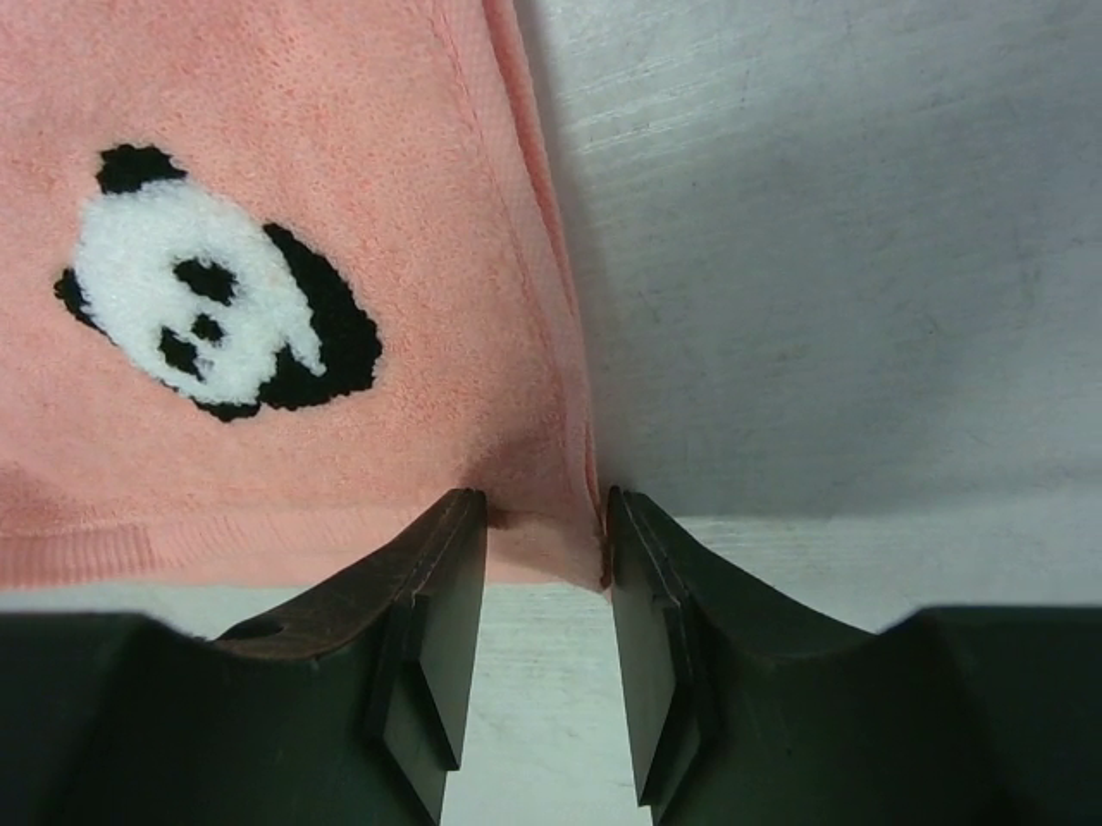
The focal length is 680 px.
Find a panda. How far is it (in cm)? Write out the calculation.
Location: (219, 305)
Edges: (83, 212), (352, 391)
Span in the image = sqrt((352 - 83)**2 + (391 - 212)**2) = 323 px
Actual span ~ 5.9 cm
Distance from the camera = focal length * actual span / span in the image = 680 * 5.9 / 323 = 12.4 cm
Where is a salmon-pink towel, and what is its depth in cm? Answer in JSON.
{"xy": [288, 310], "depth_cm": 12.8}
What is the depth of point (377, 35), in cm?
9.7
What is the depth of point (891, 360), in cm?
11.7
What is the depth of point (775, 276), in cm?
11.3
